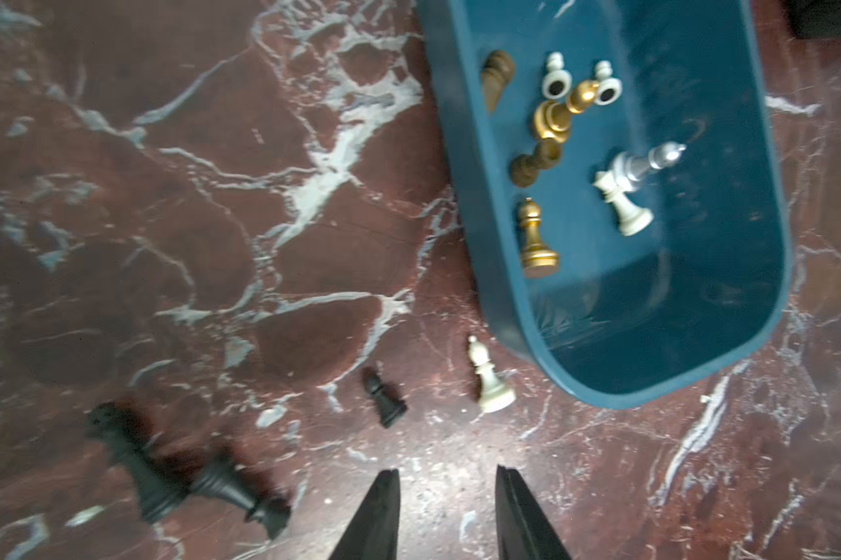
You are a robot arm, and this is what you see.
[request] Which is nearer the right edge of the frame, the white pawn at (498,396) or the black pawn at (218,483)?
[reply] the white pawn
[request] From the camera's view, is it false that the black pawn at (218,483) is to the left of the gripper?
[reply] no
